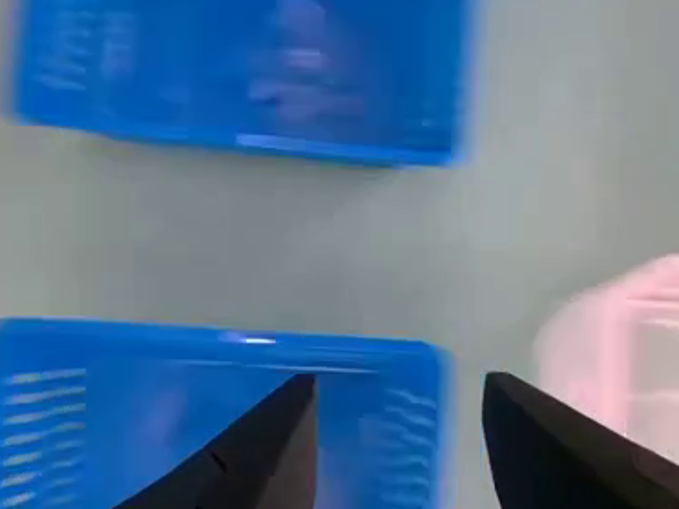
| the blue basket at (114, 396) lateral offset from the gripper axis (cm; count left as positive) | +11.2 |
| remaining stroke from fingertips to the blue basket at (114, 396) (cm) | 11.9 |
